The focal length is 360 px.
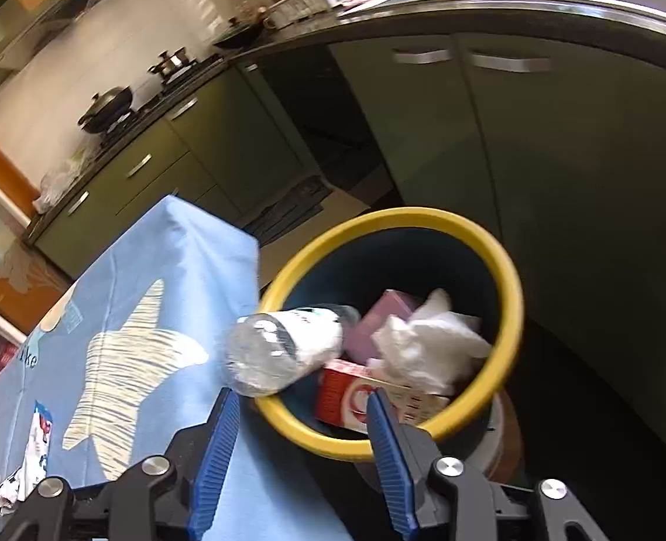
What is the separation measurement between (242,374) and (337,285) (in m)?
0.157

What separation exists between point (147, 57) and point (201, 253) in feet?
6.121

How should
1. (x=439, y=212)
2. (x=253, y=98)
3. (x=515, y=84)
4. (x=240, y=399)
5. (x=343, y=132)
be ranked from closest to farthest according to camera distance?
1. (x=240, y=399)
2. (x=439, y=212)
3. (x=515, y=84)
4. (x=343, y=132)
5. (x=253, y=98)

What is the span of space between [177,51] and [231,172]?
0.719 meters

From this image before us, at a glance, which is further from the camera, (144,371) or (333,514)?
(144,371)

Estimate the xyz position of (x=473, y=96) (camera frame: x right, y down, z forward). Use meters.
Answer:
(0.226, -0.279, 0.496)

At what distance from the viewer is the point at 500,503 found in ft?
0.211

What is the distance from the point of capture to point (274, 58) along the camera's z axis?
101.1 centimetres

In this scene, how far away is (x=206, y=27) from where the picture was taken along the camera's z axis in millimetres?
1634

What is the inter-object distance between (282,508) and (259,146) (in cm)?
165.4

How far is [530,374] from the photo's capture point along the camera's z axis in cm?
74.6

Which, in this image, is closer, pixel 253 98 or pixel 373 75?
pixel 373 75

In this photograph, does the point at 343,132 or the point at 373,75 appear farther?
the point at 343,132

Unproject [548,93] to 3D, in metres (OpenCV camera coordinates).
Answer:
(0.277, -0.232, 0.359)

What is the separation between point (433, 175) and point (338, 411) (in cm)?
64.9

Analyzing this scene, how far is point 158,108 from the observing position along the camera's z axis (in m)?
1.345

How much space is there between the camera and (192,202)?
5.315 feet

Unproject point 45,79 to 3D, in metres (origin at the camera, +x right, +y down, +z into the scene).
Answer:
(-1.542, -1.146, 1.311)

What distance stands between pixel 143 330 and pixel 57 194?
66.22 inches

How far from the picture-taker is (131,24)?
142.2 cm

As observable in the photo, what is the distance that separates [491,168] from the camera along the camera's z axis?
1.934 feet

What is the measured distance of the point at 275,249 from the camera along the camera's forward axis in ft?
5.207

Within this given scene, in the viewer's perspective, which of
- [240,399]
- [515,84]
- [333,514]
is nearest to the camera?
[333,514]
